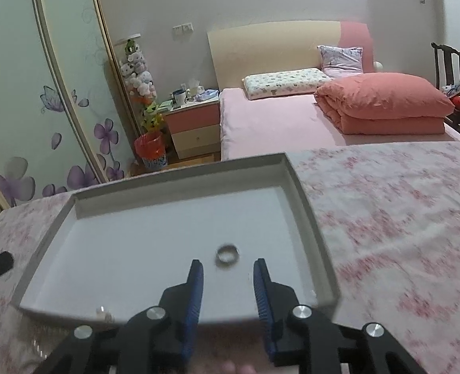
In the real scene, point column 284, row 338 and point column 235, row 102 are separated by 178 centimeters, point to point.
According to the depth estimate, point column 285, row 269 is 20 centimeters from the camera.
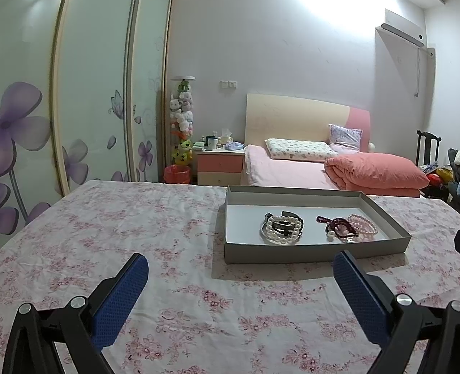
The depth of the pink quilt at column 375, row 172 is 120 centimeters.
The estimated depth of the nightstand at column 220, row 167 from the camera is 216 centimeters.
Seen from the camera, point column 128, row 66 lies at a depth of 132 centimeters.
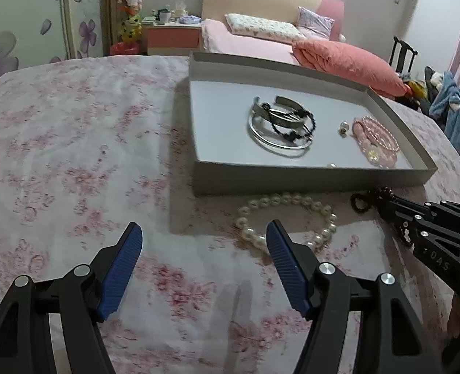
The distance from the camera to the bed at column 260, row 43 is 139 centimeters.
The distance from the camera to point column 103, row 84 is 24 centimeters.
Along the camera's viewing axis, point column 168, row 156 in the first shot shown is 219 centimeters out.
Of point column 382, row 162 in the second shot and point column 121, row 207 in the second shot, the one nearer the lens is point column 121, row 207 in the second shot.
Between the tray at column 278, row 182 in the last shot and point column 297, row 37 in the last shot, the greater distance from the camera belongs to point column 297, row 37 in the last shot.
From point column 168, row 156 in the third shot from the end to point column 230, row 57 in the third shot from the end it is 105 centimeters.
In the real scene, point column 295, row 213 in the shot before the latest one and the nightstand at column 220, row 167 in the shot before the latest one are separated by 175 centimeters, point to point.
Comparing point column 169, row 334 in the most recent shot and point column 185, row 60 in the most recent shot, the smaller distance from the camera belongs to point column 169, row 334 in the most recent shot.
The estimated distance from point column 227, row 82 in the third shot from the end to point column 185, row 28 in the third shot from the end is 64 centimeters.
